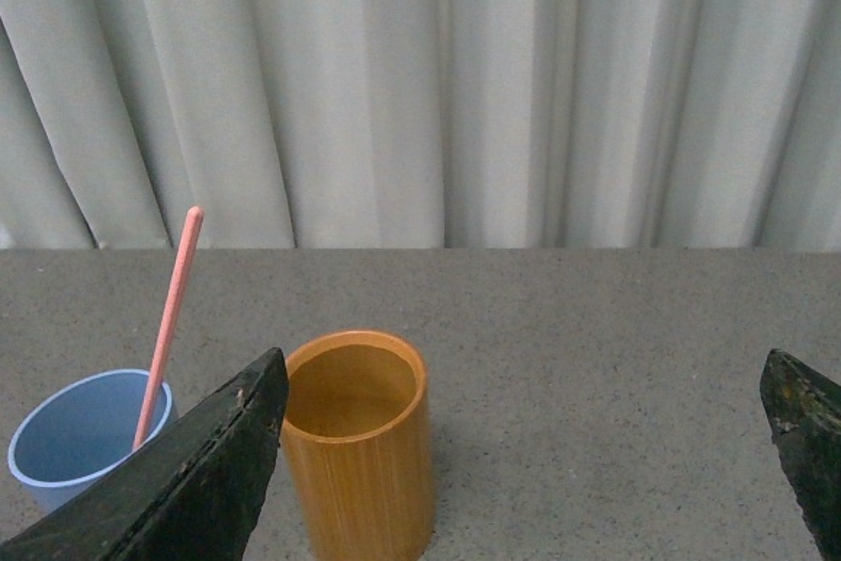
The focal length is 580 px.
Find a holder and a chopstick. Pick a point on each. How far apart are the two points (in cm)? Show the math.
Holder: at (356, 449), depth ≈ 28.0 cm
Chopstick: at (169, 324), depth ≈ 31.0 cm
Gap across the image ≈ 12.0 cm
Depth gap = 31.0 - 28.0 = 3.0 cm
Total distance = sqrt(gap across the image^2 + depth gap^2) = sqrt(12.0^2 + 3.0^2) = 12.4 cm
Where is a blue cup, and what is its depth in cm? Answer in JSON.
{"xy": [80, 430], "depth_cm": 34.4}
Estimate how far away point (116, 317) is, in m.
0.553
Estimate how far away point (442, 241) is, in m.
0.671
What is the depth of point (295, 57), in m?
0.572
